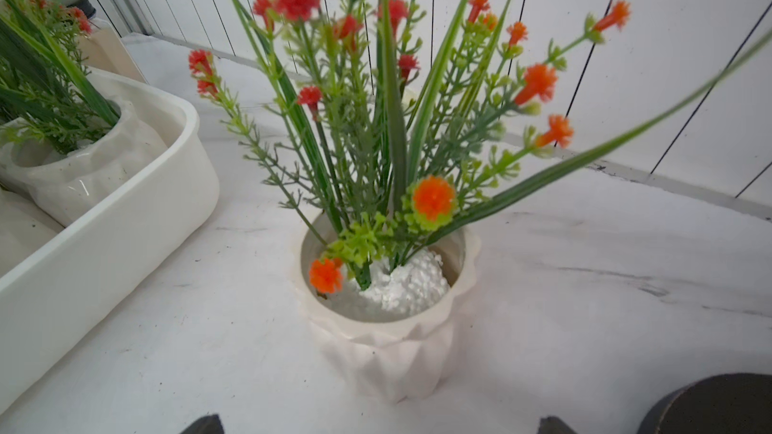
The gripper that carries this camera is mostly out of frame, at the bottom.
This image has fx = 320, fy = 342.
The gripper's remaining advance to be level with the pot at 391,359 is 3cm.
